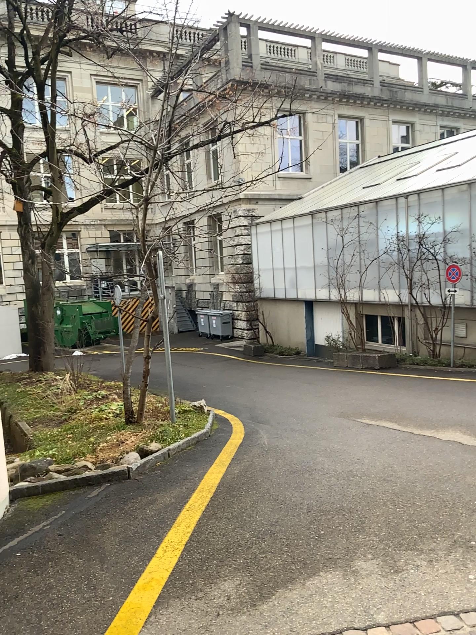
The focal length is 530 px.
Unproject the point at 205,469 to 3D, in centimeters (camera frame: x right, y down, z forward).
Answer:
(-27, 139, 462)

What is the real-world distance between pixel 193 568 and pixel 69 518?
3.87ft

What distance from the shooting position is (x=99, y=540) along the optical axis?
10.8 feet

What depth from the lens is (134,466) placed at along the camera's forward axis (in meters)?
4.69

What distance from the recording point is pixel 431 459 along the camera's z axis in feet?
15.4

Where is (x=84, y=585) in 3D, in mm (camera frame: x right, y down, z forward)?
(-804, 1447, 2779)

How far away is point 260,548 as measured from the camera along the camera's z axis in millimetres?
3117

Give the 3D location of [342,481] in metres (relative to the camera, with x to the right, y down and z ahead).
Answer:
(0.84, 1.37, 4.23)

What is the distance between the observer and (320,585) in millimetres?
2684

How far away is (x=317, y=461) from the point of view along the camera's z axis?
478cm

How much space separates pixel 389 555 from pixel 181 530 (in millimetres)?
1270

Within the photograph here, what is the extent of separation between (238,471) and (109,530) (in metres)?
1.49

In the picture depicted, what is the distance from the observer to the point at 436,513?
3.53 metres

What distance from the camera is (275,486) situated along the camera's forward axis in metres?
4.20

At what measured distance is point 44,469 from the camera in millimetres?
4520
